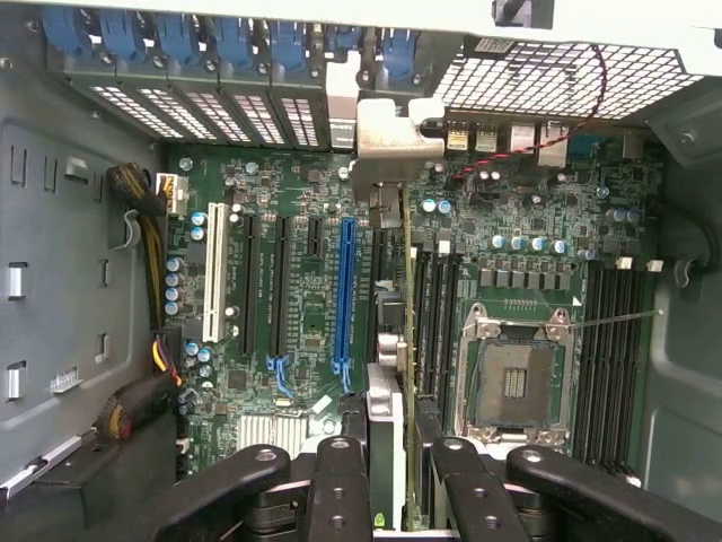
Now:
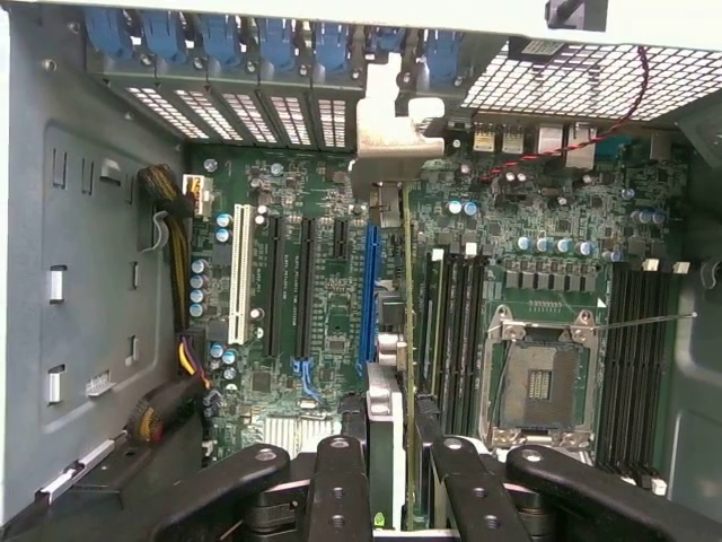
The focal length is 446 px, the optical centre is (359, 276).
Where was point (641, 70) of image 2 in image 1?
[600, 68]
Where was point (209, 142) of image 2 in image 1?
[184, 141]
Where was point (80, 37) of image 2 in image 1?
[39, 36]
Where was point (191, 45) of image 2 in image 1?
[151, 44]
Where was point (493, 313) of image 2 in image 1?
[468, 311]
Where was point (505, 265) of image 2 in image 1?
[480, 264]
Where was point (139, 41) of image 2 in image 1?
[99, 39]
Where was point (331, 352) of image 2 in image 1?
[306, 350]
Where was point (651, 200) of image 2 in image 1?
[626, 198]
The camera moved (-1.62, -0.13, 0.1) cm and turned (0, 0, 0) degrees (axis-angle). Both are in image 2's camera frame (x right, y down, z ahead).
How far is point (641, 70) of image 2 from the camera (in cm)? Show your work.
Match in image 1: (600, 68)
Lens distortion: small
With the camera's turn undone = (600, 68) rotated by (0, 0, 0) degrees = (600, 68)
Parallax in x = 600 - 641 = -41 px
Pixels from centre = 600 - 359 = 241 px
Depth = (focal length * move right - pixels from centre * move ahead) / parallax = (446 * (-1.62) - 241 * 0.1) / (-41) = (-722.52 - 24.1) / (-41) = -746.62 / (-41) = 18.2 cm
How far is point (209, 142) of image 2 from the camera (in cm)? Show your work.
Match in image 1: (184, 141)
Lens distortion: small
With the camera's turn undone = (184, 141) rotated by (0, 0, 0) degrees = (184, 141)
Parallax in x = 184 - 209 = -25 px
Pixels from centre = 184 - 359 = -175 px
Depth = (focal length * move right - pixels from centre * move ahead) / parallax = (446 * (-1.62) - (-175) * 0.1) / (-25) = (-722.52 - (-17.5)) / (-25) = -705.02 / (-25) = 28.2 cm
